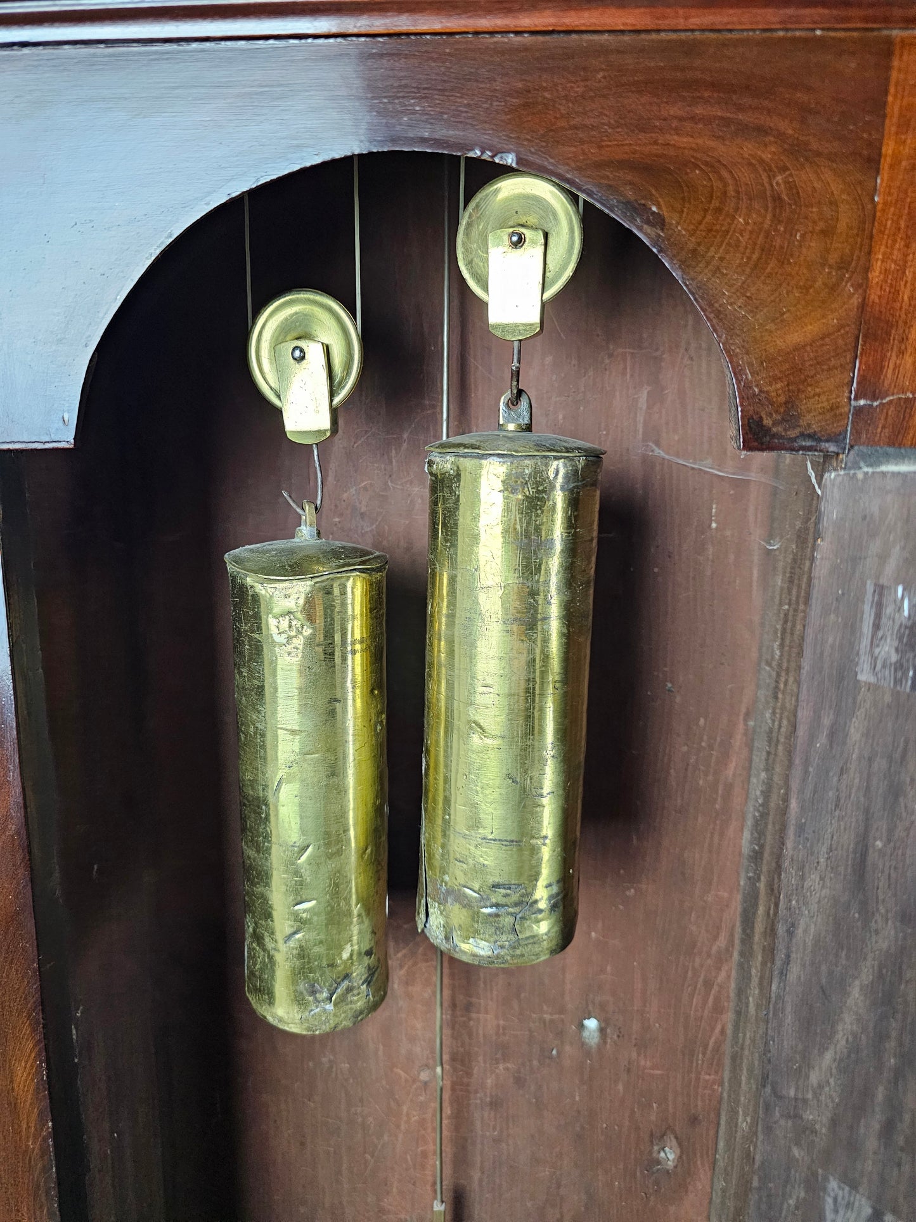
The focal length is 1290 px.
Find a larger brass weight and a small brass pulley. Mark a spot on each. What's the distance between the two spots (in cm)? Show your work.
Larger brass weight: at (508, 621), depth: about 44.1 cm
Small brass pulley: at (519, 250), depth: about 43.7 cm
Gap across the image: about 12.6 cm
Depth gap = 44.1 - 43.7 = 0.4 cm
Total distance = sqrt(gap across the image^2 + depth gap^2) = sqrt(12.6^2 + 0.4^2) = 12.6 cm
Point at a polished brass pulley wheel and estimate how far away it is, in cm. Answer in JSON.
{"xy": [523, 213], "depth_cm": 44.9}
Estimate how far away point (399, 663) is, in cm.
56.5
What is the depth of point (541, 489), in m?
0.433
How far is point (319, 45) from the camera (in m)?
0.395
